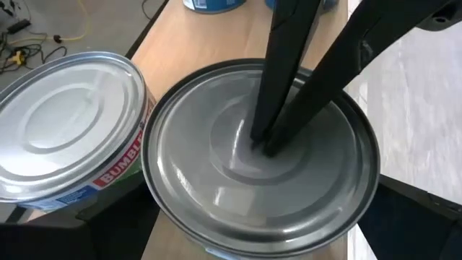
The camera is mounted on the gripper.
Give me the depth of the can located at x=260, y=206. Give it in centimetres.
7.9 cm.
